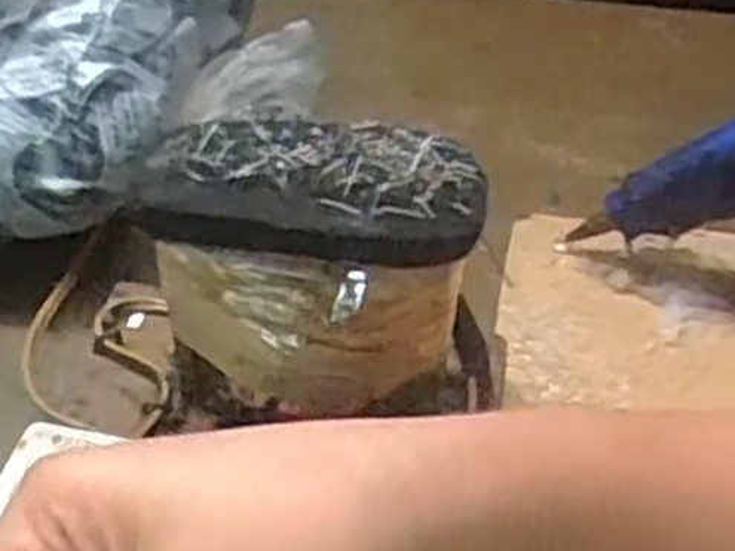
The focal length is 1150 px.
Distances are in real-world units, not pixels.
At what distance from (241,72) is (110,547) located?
0.308 metres

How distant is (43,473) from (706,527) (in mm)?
148

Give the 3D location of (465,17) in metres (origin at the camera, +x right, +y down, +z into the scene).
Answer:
(0.055, -0.149, 0.675)

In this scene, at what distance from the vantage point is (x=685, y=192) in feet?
1.488

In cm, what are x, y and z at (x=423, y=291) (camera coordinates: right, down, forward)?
(1.6, 0.5, 34.0)

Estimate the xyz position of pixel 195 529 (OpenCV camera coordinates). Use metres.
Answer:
(-0.035, 0.051, 0.227)

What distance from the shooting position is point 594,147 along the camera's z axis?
0.688 m

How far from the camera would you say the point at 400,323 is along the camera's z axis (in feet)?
1.120

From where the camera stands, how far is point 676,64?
2.144 feet

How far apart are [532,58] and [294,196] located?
0.370 m

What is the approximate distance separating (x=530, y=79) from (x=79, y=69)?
30.4cm

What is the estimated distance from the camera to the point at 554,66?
664 millimetres

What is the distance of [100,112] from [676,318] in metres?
0.239

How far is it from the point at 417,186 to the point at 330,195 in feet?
0.081

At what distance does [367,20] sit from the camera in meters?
0.689

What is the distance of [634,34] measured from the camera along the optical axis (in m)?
0.659

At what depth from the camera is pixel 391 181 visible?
1.076ft

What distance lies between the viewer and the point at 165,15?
1.565 ft
